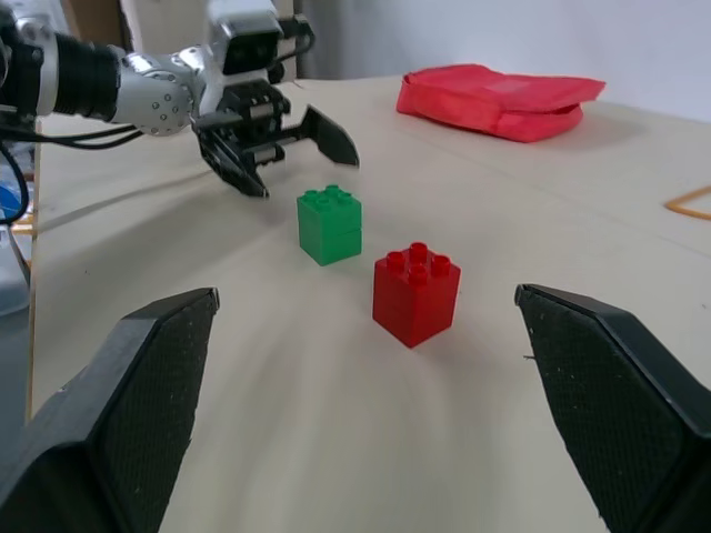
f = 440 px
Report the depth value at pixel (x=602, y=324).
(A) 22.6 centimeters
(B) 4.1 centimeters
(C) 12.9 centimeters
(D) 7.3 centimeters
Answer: D
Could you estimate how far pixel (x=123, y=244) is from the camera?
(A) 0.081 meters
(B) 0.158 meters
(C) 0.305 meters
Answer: C
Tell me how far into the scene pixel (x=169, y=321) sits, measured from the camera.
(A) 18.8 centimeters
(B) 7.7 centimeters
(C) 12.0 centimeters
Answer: B
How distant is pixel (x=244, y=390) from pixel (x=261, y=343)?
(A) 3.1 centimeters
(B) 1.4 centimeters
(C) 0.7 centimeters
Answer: A
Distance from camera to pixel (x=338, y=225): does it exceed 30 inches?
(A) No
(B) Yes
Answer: A
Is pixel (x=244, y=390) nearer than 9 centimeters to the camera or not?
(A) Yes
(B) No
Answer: B
